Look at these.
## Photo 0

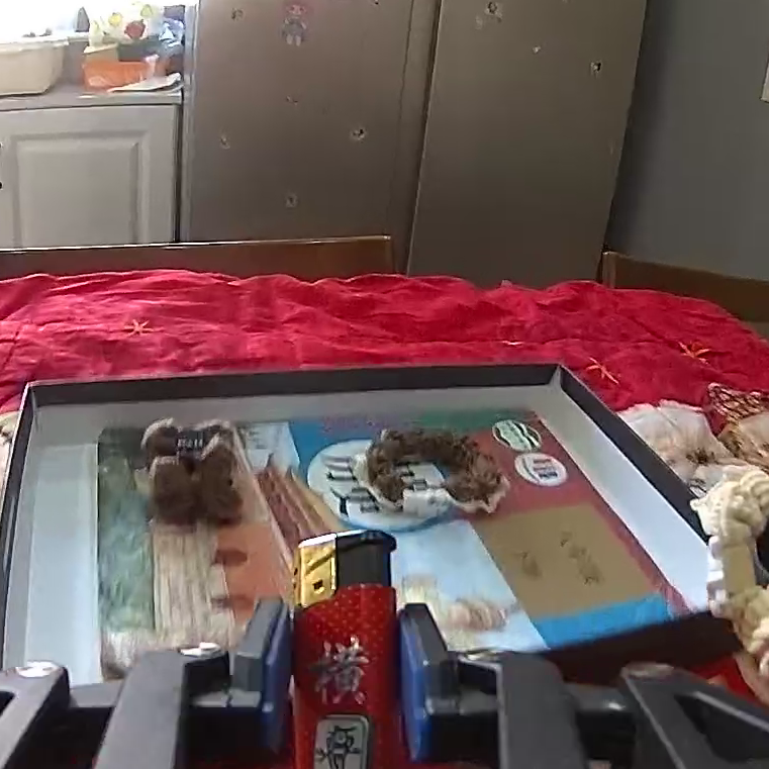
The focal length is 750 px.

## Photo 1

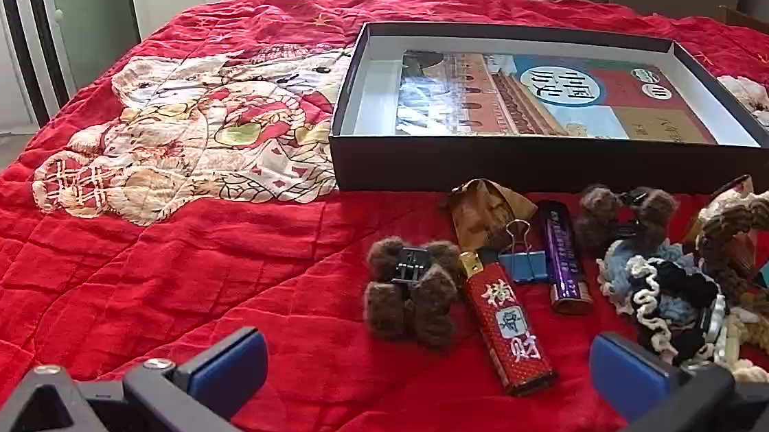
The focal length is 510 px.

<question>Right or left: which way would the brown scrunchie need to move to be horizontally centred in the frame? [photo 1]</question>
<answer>Left.</answer>
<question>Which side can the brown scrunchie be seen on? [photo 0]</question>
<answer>Left.</answer>
